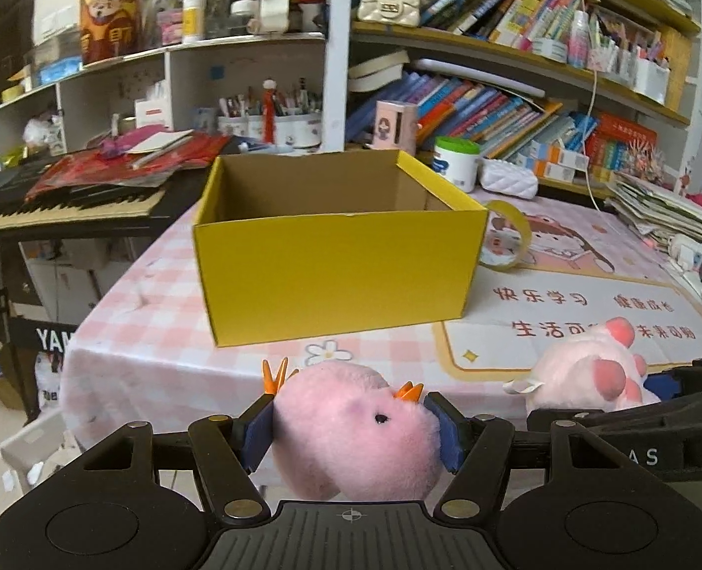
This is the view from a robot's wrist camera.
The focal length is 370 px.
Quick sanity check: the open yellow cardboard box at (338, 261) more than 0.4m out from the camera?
No

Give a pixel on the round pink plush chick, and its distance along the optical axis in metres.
(354, 439), 0.110m

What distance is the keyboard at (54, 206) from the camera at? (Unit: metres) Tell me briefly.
Maybe 0.567m.

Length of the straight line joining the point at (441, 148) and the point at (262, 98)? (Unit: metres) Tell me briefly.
The distance is about 0.560m.

